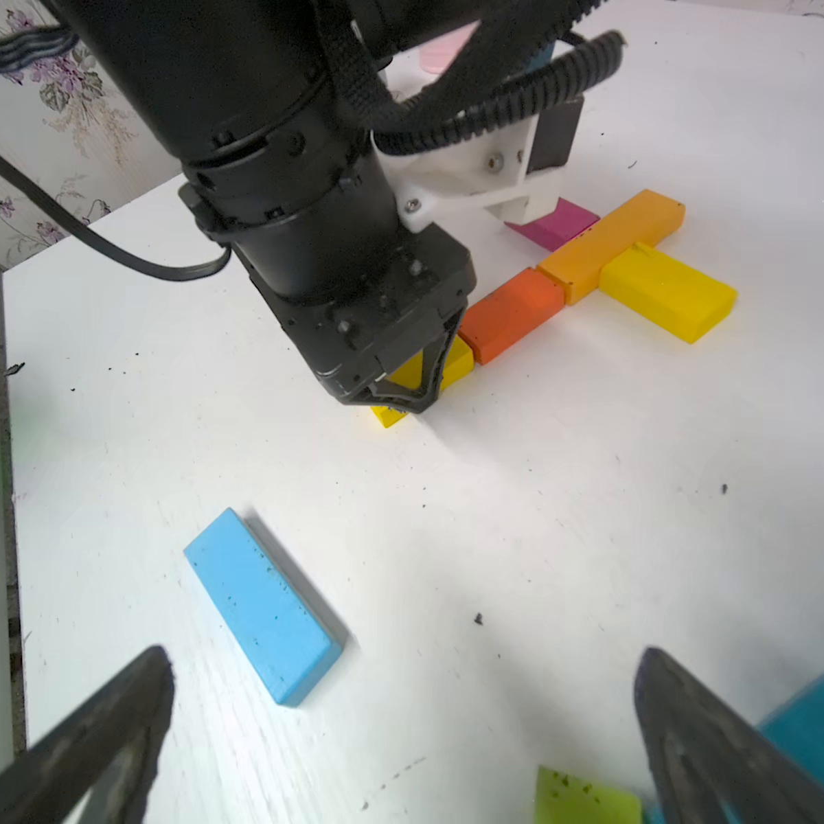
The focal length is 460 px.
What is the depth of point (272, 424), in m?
0.27
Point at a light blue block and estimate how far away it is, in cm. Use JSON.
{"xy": [290, 650], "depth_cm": 18.4}
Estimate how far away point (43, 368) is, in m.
0.36
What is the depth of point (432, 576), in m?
0.20
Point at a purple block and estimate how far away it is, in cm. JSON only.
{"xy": [556, 235], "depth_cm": 29.1}
